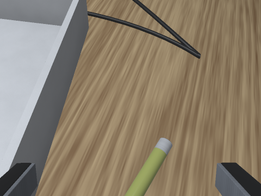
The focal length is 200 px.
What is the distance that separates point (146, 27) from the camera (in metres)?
0.34

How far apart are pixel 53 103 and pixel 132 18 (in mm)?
224

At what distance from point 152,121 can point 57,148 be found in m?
0.12

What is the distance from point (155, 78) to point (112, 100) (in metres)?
0.07

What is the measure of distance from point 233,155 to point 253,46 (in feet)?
0.67

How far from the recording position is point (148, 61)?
0.30 m

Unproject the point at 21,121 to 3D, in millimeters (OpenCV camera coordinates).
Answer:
(-87, 19, 159)

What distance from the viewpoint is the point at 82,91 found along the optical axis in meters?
0.26

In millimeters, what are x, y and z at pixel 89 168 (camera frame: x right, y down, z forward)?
(-43, 74, 211)

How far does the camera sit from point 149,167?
0.20 metres

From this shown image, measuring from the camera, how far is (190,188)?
21.1 cm

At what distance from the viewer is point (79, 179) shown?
204 mm

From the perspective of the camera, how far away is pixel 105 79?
278 millimetres

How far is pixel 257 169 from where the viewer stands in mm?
229

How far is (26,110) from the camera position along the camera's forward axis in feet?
0.54

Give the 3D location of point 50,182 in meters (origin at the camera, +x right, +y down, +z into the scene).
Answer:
(-0.081, 0.085, 0.200)

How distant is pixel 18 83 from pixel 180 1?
332 millimetres
